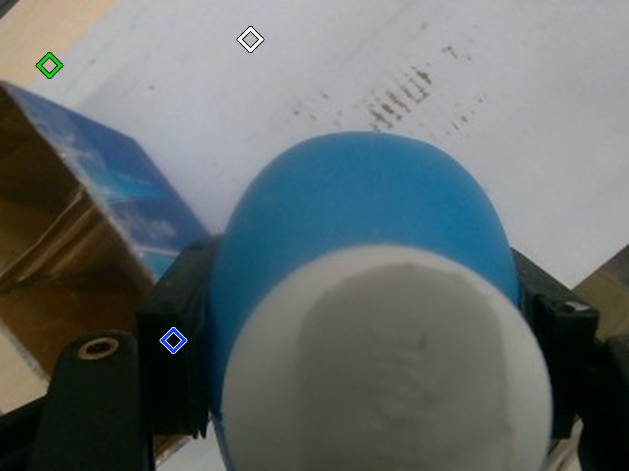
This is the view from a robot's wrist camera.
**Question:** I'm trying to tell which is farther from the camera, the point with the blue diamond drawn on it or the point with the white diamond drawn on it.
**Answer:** The point with the white diamond drawn on it.

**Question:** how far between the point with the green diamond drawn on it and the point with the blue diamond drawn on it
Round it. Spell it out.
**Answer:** Forty-eight centimetres.

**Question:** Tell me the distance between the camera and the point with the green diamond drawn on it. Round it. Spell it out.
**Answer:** Forty-three centimetres.

